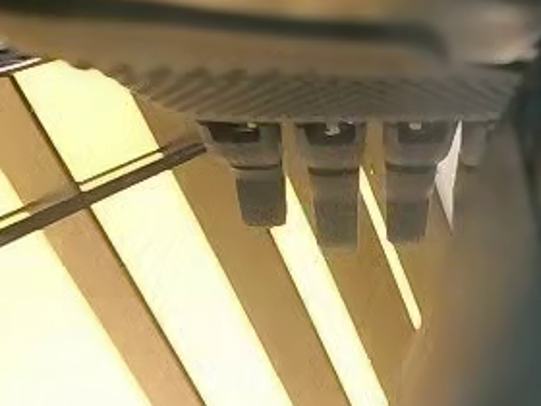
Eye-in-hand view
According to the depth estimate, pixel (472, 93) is 65mm from the camera.
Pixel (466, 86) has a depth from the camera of 63mm.
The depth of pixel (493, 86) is 62mm.
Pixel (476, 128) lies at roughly 83mm from the camera.
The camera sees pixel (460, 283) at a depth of 66mm.
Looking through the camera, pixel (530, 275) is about 57mm away.
